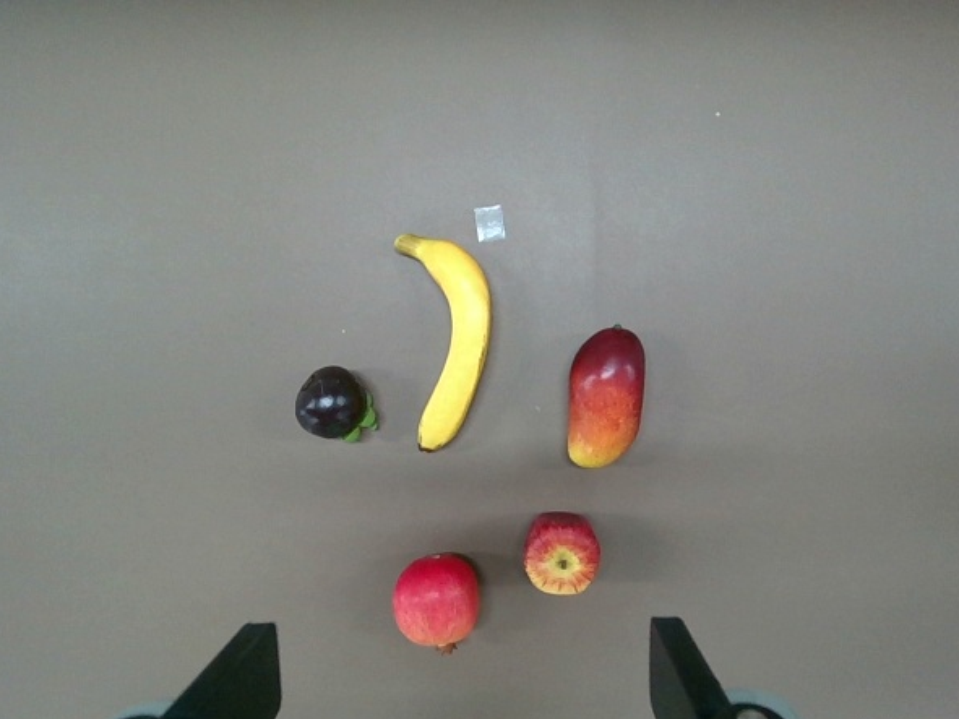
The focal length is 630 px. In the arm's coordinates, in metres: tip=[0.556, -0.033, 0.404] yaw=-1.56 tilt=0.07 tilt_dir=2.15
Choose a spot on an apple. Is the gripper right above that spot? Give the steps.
Apple: pixel (562, 551)
Spot straight below the gripper: (523, 408)
Error right in the picture ≈ 0.032 m
Error up in the picture ≈ -0.111 m
Picture right, in the arm's axes = (cos(yaw), sin(yaw)) = (cos(-1.56), sin(-1.56)) = (0.011, -1.000)
Picture up, in the arm's axes = (-sin(yaw), cos(yaw)) = (1.000, 0.011)
Move = error right · picture right + error up · picture up = 0.032 · (0.011, -1.000) + (-0.111) · (1.000, 0.011) = (-0.111, -0.033) m
Goal = tip + move = (0.556, -0.033) + (-0.111, -0.033) = (0.445, -0.066) m
Distance to move = √((-0.111)² + (-0.033)²) = 0.116 m
Lined up (within 0.02 m)? 0.116 ≥ 0.02, so no
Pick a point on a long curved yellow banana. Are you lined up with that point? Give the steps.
Long curved yellow banana: pixel (447, 260)
Spot straight below the gripper: (523, 408)
Error right in the picture ≈ -0.062 m
Error up in the picture ≈ 0.131 m
Picture right, in the arm's axes = (cos(yaw), sin(yaw)) = (cos(-1.56), sin(-1.56)) = (0.011, -1.000)
Picture up, in the arm's axes = (-sin(yaw), cos(yaw)) = (1.000, 0.011)
Move = error right · picture right + error up · picture up = -0.062 · (0.011, -1.000) + 0.131 · (1.000, 0.011) = (0.130, 0.063) m
Goal = tip + move = (0.556, -0.033) + (0.130, 0.063) = (0.686, 0.030) m
Distance to move = √(0.130² + 0.063²) = 0.144 m
Lined up (within 0.02 m)? 0.144 ≥ 0.02, so no
